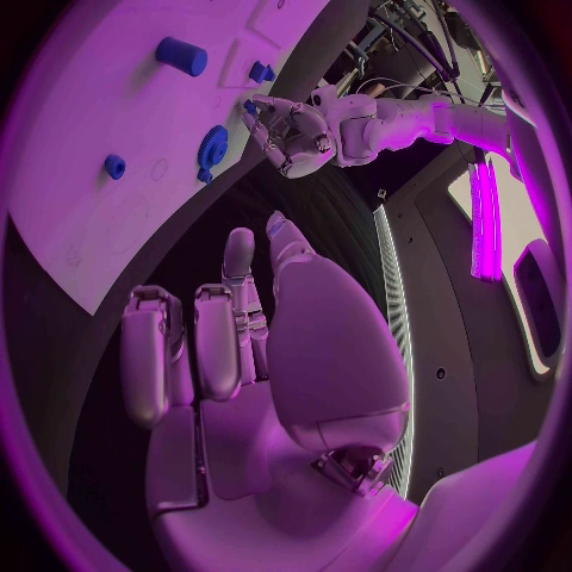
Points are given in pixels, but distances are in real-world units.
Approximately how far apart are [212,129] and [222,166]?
11.9 cm

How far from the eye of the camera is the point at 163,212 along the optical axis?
0.632ft

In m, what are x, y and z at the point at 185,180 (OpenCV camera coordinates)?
(-0.147, -0.129, 0.200)

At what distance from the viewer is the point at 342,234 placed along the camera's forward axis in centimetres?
140.6

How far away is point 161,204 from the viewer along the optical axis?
6.95 inches

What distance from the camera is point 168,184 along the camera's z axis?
0.547 feet

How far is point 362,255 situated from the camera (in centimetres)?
164.1

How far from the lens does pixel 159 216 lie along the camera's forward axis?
0.186m

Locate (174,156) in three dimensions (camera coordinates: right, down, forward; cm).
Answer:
(-13.0, -12.6, 14.5)

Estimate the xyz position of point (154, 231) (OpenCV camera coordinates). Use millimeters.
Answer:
(-192, -65, 193)

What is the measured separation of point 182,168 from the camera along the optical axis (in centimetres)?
17.6

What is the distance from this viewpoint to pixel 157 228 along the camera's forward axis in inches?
7.76

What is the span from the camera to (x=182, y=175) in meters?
0.186
